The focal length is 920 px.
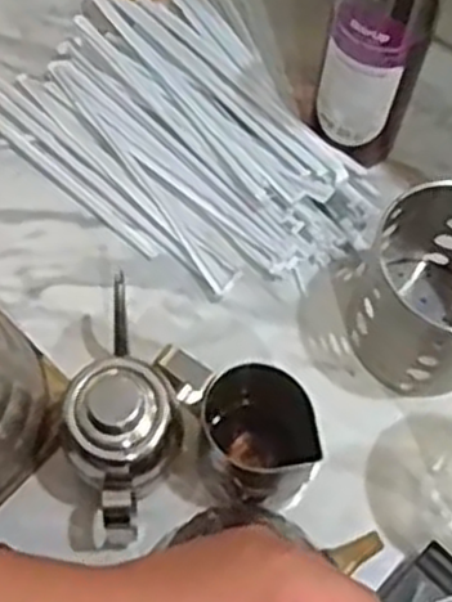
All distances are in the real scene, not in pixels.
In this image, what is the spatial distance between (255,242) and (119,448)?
202mm

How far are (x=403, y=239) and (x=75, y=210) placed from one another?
0.25m

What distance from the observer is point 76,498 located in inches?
24.43

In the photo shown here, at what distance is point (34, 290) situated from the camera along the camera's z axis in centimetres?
67.4

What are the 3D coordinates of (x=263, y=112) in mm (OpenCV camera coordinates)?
(29, -145, 695)

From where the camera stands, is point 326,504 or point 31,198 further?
point 31,198

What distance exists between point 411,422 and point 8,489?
0.28m

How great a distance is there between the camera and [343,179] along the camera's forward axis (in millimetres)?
668

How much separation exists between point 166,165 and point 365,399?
0.23 m

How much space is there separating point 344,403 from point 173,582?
0.26 m

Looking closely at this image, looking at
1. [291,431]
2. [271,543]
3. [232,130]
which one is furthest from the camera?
[232,130]

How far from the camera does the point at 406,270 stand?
26.81 inches

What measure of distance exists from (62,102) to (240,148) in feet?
0.51

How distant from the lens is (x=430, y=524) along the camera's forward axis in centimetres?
62.7

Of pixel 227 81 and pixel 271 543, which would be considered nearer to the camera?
pixel 271 543

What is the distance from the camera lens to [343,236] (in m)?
0.68

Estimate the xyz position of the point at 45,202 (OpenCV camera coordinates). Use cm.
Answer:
(-14.0, -7.6, 70.0)

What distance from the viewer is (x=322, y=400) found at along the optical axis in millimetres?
653

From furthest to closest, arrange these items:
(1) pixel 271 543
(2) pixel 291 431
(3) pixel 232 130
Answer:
(3) pixel 232 130
(2) pixel 291 431
(1) pixel 271 543

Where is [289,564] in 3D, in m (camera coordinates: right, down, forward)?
(0.027, 0.115, 0.428)

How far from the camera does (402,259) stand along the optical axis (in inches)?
26.65

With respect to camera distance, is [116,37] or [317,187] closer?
[317,187]

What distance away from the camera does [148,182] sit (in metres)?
0.70
